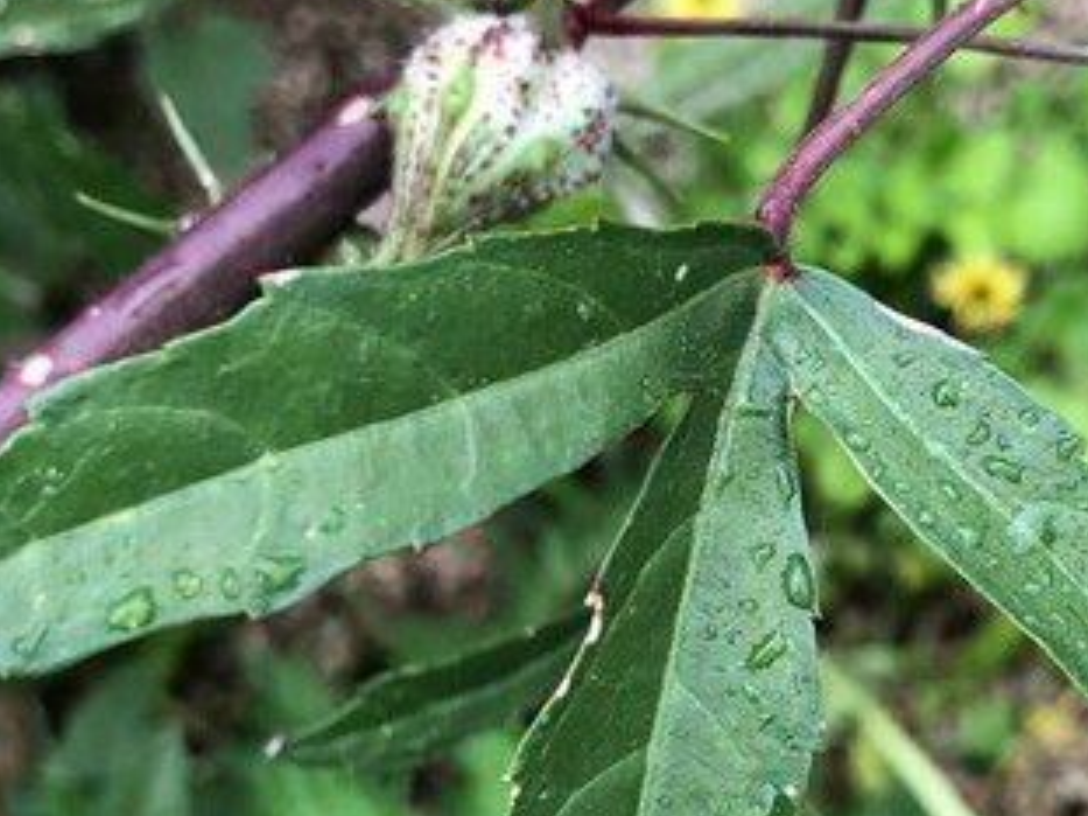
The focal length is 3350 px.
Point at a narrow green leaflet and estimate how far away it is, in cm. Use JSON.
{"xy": [278, 453], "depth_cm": 29.9}
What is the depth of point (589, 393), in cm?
31.6
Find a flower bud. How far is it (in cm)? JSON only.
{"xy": [491, 131], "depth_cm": 31.8}
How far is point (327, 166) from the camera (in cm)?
32.9
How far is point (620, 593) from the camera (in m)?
0.315
